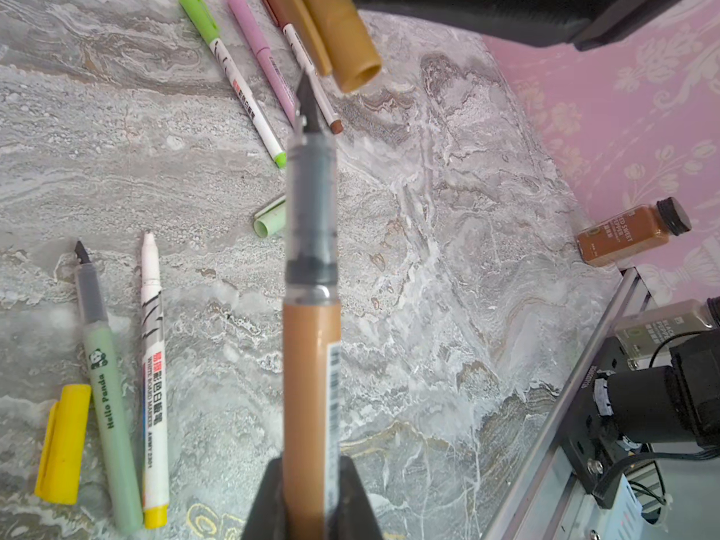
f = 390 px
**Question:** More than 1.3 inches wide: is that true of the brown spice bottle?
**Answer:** yes

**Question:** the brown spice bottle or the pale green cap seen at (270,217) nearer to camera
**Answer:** the pale green cap

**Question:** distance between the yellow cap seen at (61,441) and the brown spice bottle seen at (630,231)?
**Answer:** 23.4 inches

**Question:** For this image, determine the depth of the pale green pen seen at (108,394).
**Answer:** 6.6 inches

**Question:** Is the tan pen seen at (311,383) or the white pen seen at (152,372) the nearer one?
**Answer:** the tan pen

